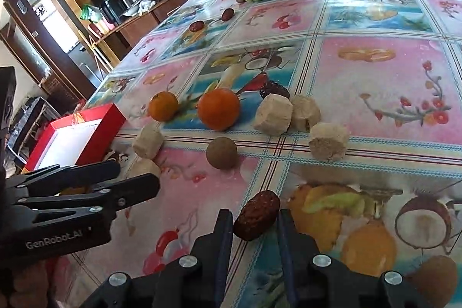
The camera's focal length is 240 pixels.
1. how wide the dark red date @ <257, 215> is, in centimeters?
1.8
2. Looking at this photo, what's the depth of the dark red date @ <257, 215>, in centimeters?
11.4
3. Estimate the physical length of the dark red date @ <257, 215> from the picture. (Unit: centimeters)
2.9
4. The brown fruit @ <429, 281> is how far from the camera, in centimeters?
7.7
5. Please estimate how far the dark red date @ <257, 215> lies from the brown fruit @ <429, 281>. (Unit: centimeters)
9.4
